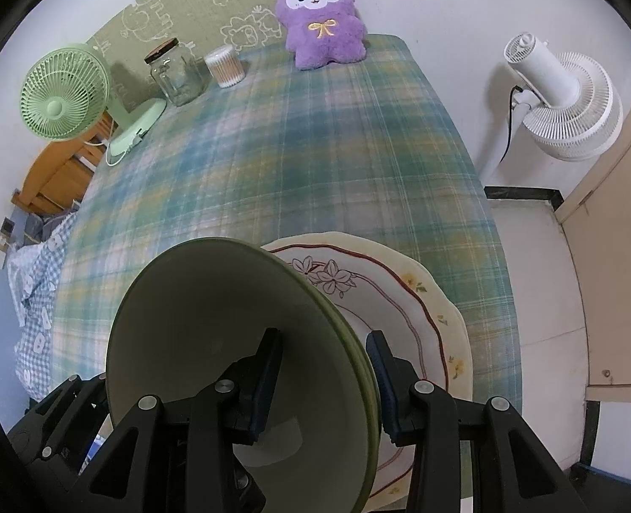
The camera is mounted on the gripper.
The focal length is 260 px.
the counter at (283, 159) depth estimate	11.0 inches.
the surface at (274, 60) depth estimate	15.8 inches.
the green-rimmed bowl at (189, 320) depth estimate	4.5 inches.
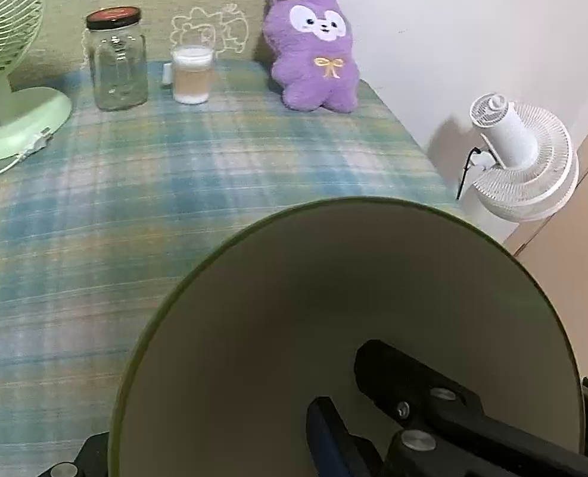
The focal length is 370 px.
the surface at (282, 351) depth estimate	4.3 inches.
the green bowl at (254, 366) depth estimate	4.1 inches.
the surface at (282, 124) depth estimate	19.0 inches.
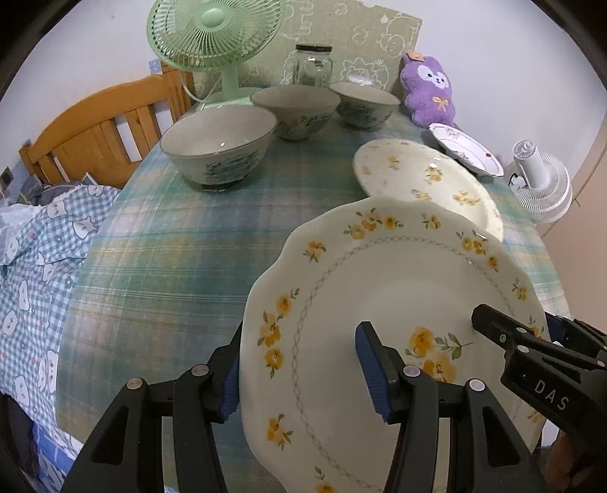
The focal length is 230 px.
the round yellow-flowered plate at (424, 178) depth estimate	10.8 inches.
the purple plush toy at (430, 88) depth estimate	13.8 inches.
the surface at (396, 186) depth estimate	10.0 inches.
